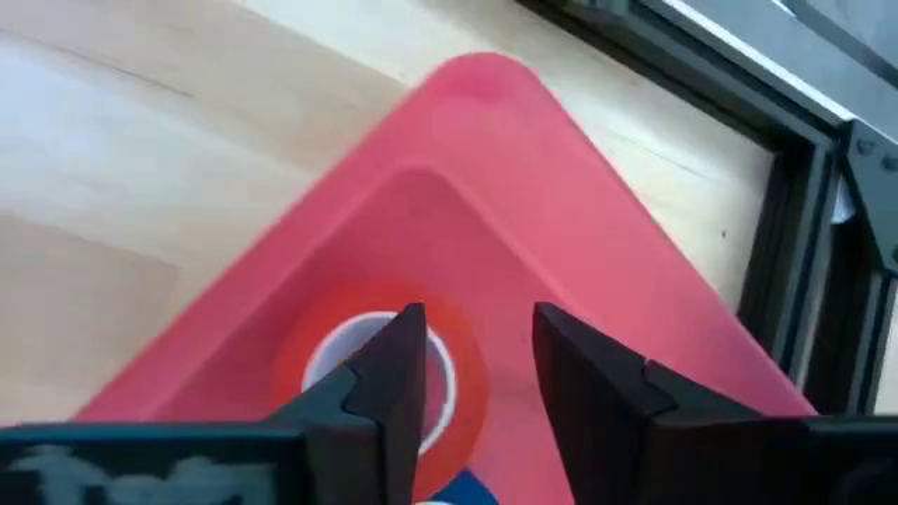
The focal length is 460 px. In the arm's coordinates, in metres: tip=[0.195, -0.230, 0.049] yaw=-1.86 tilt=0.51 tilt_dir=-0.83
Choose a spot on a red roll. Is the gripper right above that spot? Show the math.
Red roll: pixel (467, 375)
Going straight down, the gripper lands at: (458, 318)
Gap right in the picture: about 0.001 m
Gap up in the picture: about -0.015 m
Picture right, in the arm's axes = (cos(yaw), sin(yaw)) = (cos(-1.86), sin(-1.86)) = (-0.285, -0.958)
Picture up, in the arm's axes = (-sin(yaw), cos(yaw)) = (0.958, -0.285)
Move = gap right * picture right + gap up * picture up = 0.001 * (-0.285, -0.958) + (-0.015) * (0.958, -0.285) = (-0.015, 0.003) m
Goal = tip + move = (0.195, -0.230) + (-0.015, 0.003) = (0.180, -0.227) m
Distance to move = sqrt((-0.015)^2 + 0.003^2) = 0.015 m
Lined up (within 0.02 m)? 0.015 < 0.02, so yes
